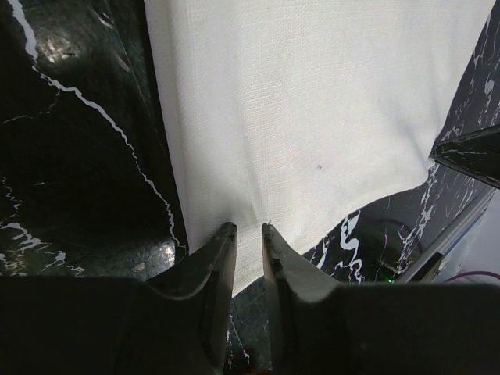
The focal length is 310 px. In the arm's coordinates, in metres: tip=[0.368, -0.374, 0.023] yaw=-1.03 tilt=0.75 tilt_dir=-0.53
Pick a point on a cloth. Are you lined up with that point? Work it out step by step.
Cloth: pixel (305, 107)
Where the gripper would land if it went straight down: (243, 227)
Error right in the image ~ 0.036 m
Error up in the image ~ 0.054 m
Image right, in the arm's axes = (cos(yaw), sin(yaw)) = (cos(-1.03), sin(-1.03)) = (0.515, -0.857)
Image up, in the arm's axes = (-sin(yaw), cos(yaw)) = (0.857, 0.515)
Move = error right * image right + error up * image up = 0.036 * (0.515, -0.857) + 0.054 * (0.857, 0.515) = (0.065, -0.003) m
Target = tip + move = (0.368, -0.374) + (0.065, -0.003) = (0.433, -0.377) m
Length of the move = sqrt(0.065**2 + (-0.003)**2) = 0.065 m
Lined up (within 0.02 m)? 0.065 >= 0.02, so no
